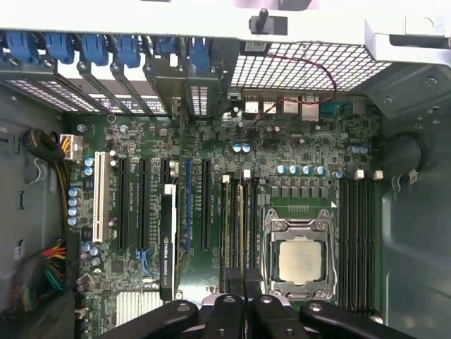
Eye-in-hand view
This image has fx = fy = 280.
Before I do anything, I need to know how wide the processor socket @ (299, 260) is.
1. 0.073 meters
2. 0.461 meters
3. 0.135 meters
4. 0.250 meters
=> 1.
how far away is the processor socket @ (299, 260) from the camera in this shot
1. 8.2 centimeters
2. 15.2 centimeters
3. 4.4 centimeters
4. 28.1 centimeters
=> 4.
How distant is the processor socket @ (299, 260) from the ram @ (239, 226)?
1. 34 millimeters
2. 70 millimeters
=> 2.
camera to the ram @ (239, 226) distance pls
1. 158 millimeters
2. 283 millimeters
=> 2.
